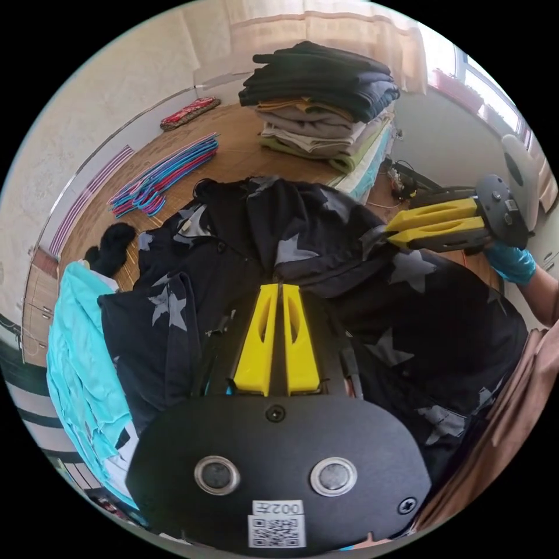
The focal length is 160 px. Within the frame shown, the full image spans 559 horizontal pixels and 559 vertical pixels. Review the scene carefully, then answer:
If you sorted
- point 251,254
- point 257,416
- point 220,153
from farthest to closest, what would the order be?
1. point 220,153
2. point 251,254
3. point 257,416

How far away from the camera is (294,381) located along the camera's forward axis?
61 millimetres

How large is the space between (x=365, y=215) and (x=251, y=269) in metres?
0.207

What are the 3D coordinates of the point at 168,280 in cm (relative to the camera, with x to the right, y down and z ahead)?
(-19.4, -0.7, 24.2)

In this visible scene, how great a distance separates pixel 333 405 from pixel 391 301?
0.194 metres

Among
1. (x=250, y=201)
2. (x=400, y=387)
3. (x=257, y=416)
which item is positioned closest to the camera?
(x=257, y=416)

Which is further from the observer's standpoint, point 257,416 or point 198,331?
point 198,331

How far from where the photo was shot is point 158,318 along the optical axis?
0.214 m

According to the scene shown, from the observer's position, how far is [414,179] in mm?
980

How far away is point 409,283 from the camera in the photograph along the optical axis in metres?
0.184

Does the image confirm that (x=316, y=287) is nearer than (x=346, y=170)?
Yes

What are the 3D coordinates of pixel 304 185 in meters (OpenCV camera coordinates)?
(0.041, -0.191, 0.282)

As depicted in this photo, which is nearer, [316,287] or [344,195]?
[316,287]

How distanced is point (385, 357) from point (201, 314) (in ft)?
0.841

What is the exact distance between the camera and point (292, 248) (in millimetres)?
240

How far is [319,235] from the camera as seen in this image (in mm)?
249

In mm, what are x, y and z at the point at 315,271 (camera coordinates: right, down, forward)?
(45, -19, 223)

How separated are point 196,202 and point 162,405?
15.52 inches

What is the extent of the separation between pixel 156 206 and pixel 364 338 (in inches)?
22.56

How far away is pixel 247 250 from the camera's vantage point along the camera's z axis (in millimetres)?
250

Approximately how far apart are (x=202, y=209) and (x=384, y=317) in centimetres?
38.8

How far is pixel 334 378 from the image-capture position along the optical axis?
0.061 metres

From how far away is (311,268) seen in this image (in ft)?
0.734
